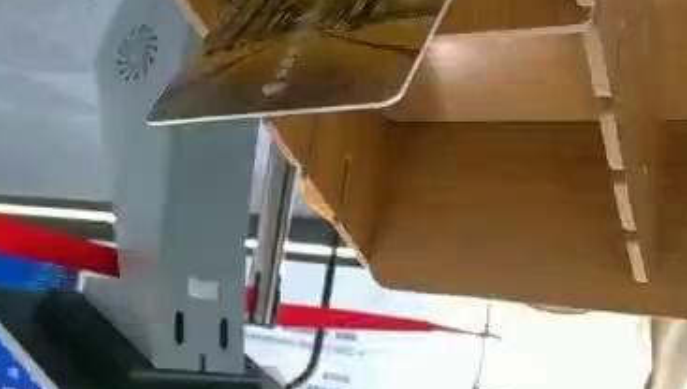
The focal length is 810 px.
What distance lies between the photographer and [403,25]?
0.145 metres

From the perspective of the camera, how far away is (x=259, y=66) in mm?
154

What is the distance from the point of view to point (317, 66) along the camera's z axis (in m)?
0.147

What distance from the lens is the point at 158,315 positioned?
1149 mm

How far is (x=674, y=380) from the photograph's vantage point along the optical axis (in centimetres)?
71.3

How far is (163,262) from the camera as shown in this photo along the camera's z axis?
116.4 centimetres
